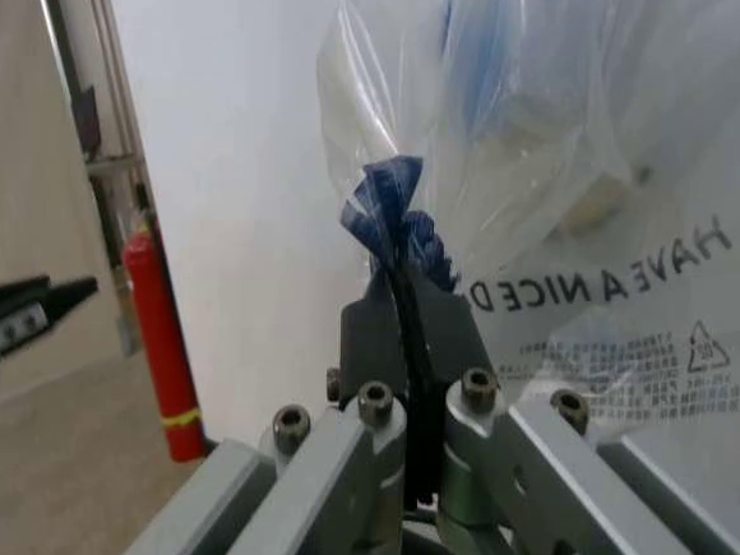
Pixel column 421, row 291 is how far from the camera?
Around 4.9 in.
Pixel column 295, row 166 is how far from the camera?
Around 25.0 in.
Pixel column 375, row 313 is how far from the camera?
Around 4.8 in.
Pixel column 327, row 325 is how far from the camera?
Around 26.5 in.
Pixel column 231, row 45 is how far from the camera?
Around 25.6 in.
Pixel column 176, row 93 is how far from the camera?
Around 29.7 in.
